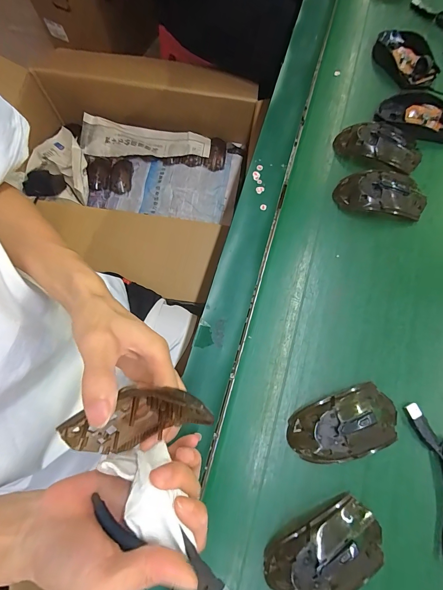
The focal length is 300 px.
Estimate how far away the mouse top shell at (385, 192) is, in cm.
37.7
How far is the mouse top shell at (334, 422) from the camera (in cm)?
30.1
